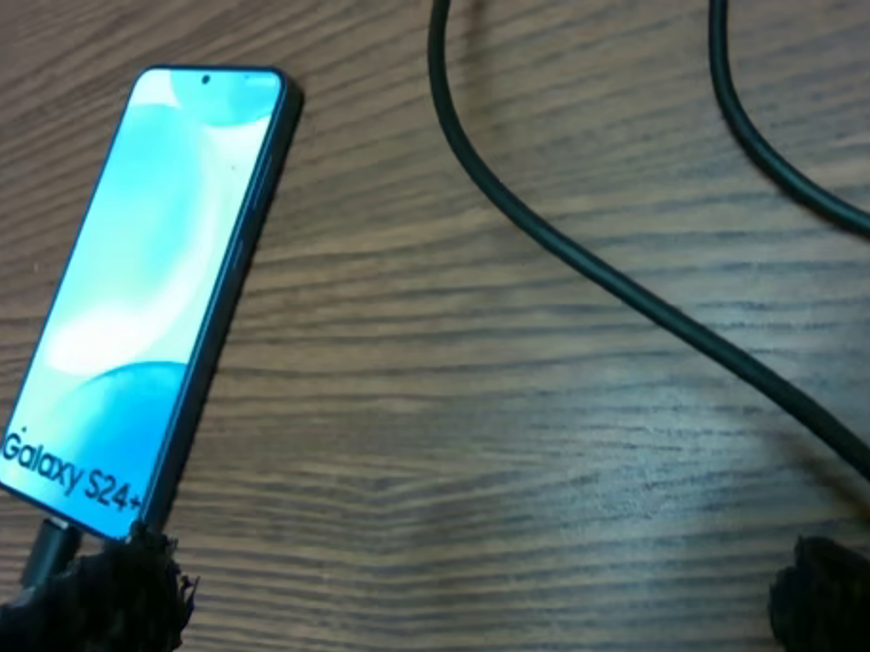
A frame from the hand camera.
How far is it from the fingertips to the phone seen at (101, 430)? 15.9 cm
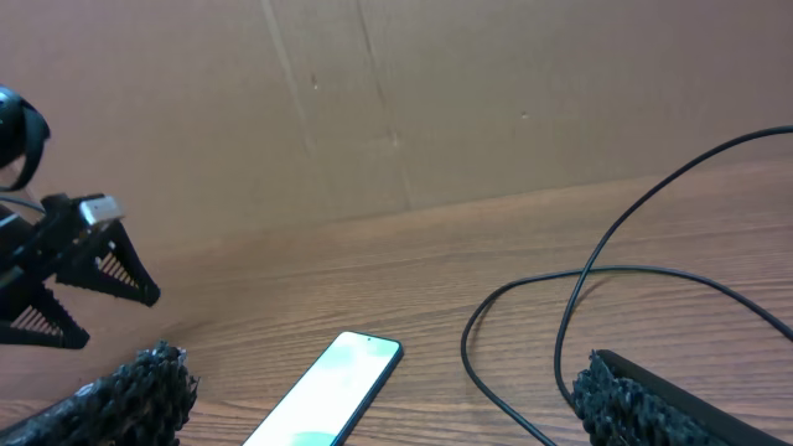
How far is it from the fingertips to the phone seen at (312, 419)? 26.1 cm
